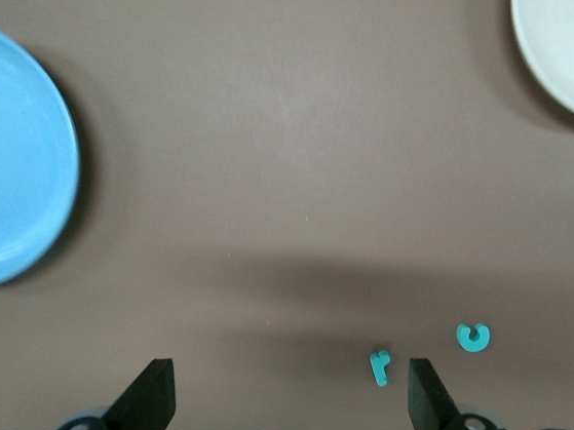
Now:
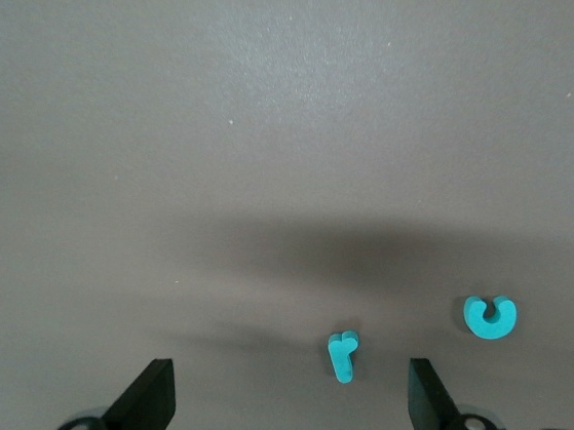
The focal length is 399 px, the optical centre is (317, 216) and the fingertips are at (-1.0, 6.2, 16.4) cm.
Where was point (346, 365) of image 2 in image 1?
[383, 374]
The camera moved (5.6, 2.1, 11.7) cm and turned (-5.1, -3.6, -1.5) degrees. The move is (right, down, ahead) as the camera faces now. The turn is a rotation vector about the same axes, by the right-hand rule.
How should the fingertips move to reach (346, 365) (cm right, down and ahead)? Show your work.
Same point in image 1: (383, 374)
Lens distortion: small
With the camera's turn undone = (383, 374) rotated by (5.1, 3.6, 1.5) degrees = (403, 338)
Parallax in x = 403 - 346 = 57 px
Pixels from centre = 403 - 317 = 86 px
Depth = (focal length · move right - pixels from centre · move ahead) / parallax = (399 · 5.6 - 86 · 11.7) / 57 = (2234.4 - 1006.2) / 57 = 1228.2 / 57 = 21.5 cm
Right of the camera = (x - centre x) · depth / focal length = (346 - 317) · 21.5 / 399 = 1.6 cm
Down from the camera = (y - centre y) · depth / focal length = (365 - 216) · 21.5 / 399 = 8.0 cm
From the fingertips = (right, down, depth) - fingertips = (1.6, 8.0, 21.5) - (-1.0, 6.2, 16.4) = (2.6, 1.8, 5.1) cm
Is that point where the fingertips would close? no
